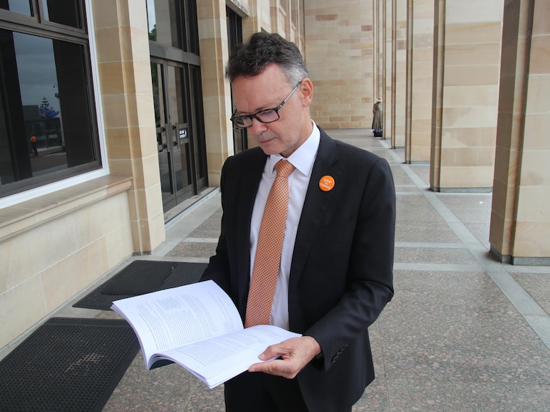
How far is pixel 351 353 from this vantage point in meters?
1.70

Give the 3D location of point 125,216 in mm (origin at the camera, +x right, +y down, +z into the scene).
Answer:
(-1785, 128, 5673)

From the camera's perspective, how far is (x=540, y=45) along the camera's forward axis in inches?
195

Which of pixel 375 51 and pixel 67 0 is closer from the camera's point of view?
pixel 67 0

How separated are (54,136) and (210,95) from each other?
4.90 m

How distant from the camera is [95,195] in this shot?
4910 millimetres

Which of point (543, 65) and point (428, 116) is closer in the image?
point (543, 65)

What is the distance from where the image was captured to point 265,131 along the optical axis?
1.48 m

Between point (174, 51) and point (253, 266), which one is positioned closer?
point (253, 266)

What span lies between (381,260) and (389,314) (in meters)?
2.85

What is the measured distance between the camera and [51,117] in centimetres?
491

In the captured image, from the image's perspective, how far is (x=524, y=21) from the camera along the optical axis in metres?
5.03

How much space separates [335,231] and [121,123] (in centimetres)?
453

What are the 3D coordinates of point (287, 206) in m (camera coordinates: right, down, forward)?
(0.04, 0.00, 1.57)

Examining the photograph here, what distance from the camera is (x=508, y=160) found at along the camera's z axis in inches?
209

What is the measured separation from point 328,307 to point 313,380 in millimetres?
252

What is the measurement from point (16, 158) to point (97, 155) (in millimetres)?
1232

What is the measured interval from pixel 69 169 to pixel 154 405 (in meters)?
2.93

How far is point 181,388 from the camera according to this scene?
3154 millimetres

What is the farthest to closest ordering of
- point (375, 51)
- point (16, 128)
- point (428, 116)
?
point (375, 51)
point (428, 116)
point (16, 128)

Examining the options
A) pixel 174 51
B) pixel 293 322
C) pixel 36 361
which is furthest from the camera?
pixel 174 51

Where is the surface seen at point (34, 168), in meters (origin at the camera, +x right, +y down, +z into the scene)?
(-2.30, -0.36, 4.54)

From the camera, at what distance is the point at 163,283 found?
4934mm
